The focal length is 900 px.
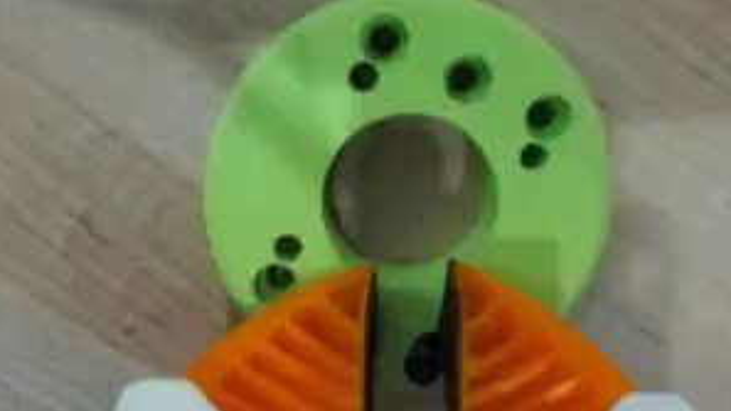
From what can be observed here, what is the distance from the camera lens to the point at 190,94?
0.700ft

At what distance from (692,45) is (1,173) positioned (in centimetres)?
16.5

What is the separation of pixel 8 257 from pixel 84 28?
0.190 ft

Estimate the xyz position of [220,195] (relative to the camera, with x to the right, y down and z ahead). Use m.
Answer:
(-0.033, -0.002, 0.204)

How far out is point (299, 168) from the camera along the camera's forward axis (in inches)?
7.97

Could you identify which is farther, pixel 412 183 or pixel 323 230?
pixel 412 183

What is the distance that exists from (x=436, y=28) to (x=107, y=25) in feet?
0.247

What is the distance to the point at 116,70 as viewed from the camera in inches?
8.36

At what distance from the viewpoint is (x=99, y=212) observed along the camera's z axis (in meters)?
0.217

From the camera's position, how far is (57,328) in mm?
222

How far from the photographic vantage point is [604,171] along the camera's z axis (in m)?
0.208

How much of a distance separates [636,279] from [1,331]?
15.7cm

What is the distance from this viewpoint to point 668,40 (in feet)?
0.698

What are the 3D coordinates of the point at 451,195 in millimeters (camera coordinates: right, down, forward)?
(21, -2, 224)

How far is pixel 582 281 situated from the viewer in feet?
0.690

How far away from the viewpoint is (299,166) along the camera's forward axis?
0.664 feet

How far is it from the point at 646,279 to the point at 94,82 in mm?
141

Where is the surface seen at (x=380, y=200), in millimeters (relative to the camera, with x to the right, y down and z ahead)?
(4, -1, 224)

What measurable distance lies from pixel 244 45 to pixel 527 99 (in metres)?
0.066
